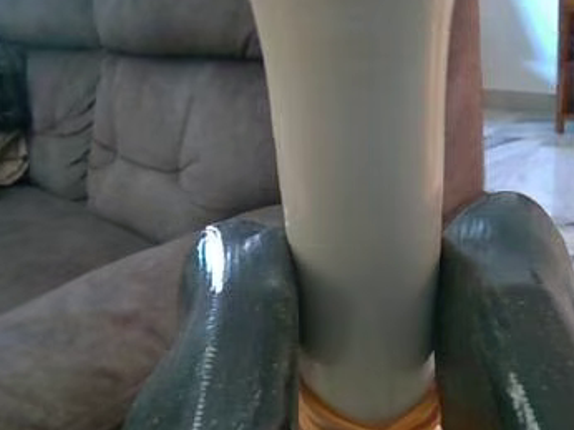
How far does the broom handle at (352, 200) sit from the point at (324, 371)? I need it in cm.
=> 2.8
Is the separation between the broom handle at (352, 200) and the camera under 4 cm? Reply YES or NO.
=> NO
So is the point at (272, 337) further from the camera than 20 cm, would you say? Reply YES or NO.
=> NO
